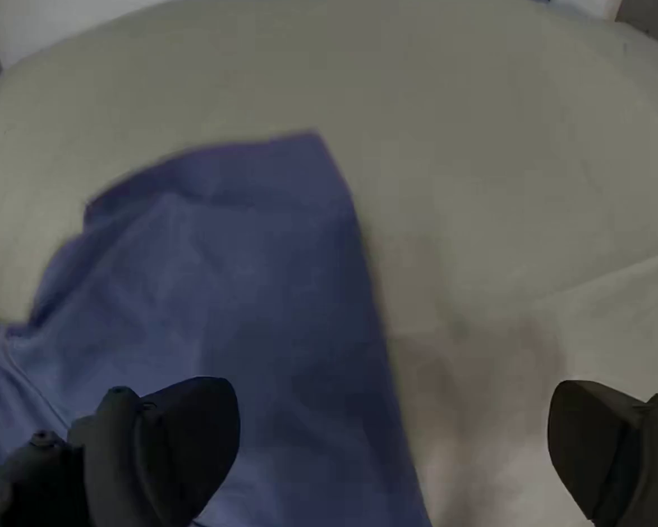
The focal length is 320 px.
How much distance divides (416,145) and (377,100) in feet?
0.134

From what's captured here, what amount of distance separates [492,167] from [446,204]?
36 mm

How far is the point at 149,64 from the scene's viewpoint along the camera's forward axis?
213 millimetres

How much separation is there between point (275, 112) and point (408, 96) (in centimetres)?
7.8

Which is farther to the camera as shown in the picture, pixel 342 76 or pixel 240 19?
pixel 240 19

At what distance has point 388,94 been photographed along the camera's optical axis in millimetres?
166

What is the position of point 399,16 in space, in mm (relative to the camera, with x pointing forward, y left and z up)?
(213, -50, 210)

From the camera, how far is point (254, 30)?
0.217 metres

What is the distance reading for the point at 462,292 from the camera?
0.118m

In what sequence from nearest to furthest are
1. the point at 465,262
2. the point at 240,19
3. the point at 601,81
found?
1. the point at 465,262
2. the point at 601,81
3. the point at 240,19

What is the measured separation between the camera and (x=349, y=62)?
0.183 metres

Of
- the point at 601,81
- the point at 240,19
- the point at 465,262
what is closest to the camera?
the point at 465,262

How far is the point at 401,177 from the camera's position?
14.2 centimetres

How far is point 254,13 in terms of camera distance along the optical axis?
23.5cm

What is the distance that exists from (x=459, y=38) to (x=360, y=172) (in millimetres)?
165

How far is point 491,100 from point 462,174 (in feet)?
0.229

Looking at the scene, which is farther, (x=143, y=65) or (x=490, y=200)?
(x=143, y=65)

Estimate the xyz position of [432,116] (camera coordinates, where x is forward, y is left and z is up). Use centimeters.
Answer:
(15.7, -5.5, 8.1)

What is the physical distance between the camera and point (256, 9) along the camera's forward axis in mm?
239

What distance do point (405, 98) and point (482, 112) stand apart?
1.84 inches

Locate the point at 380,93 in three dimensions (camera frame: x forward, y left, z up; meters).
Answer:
(0.167, -0.027, 0.099)

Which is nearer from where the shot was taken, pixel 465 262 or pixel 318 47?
pixel 465 262

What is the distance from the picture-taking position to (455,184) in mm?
138
